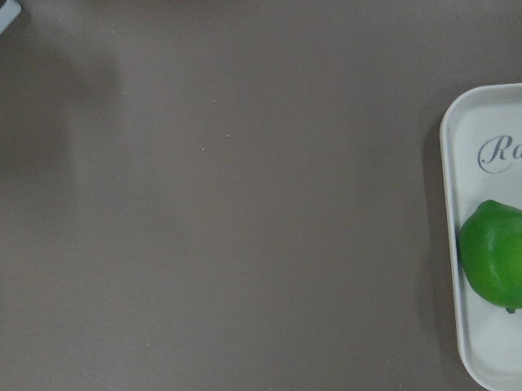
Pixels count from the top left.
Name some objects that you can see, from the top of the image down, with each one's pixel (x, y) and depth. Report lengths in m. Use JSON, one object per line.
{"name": "white plastic object", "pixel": [481, 131], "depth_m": 0.299}
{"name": "green lime", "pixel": [490, 240], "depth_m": 0.257}

